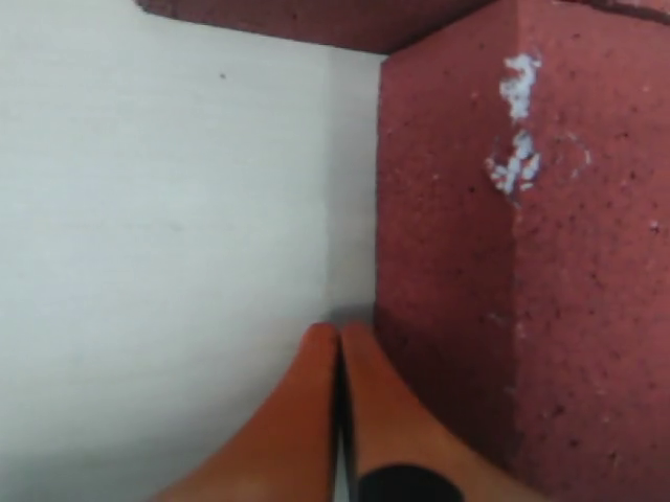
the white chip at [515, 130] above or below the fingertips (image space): above
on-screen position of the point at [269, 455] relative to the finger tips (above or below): below
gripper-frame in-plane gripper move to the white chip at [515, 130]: right by 0.030 m; up by 0.056 m
